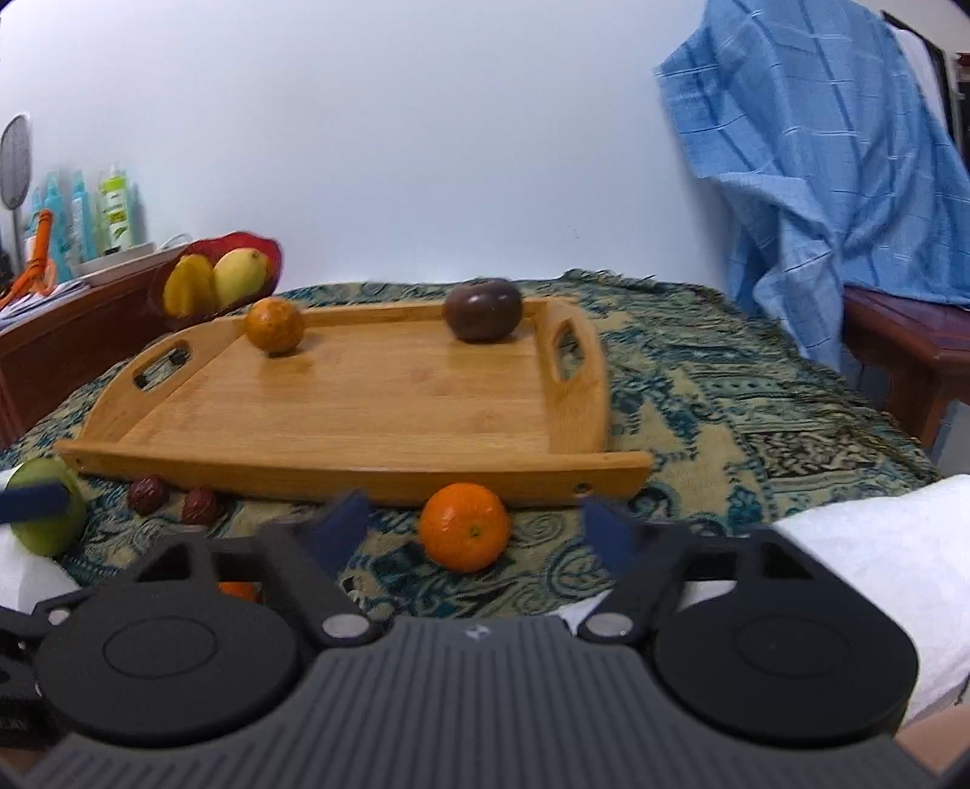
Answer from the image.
**Would pulling the blue cloth at pixel (836, 164) to the right bring it closer to the centre of the photo?**
no

**If paper is unrolled rightward across the image from beyond both, which of the orange-brown fruit at pixel (275, 325) or the dark purple fruit at pixel (482, 310) vanishes under it second?**
the dark purple fruit

**Suppose a toy car drives from the red basket at pixel (273, 253) straight to the photo's right side. Does it have to cross the middle of the photo?**
yes

**A cursor meant for the orange-brown fruit at pixel (275, 325) was placed on the tangerine at pixel (464, 527) by mistake. Which direction, as seen in this photo, corrects it: left or right?**
left

**Reading the photo as a north-up map, which of the dark purple fruit at pixel (482, 310) or the tangerine at pixel (464, 527) would you reach first when walking in from its southern edge?**
the tangerine

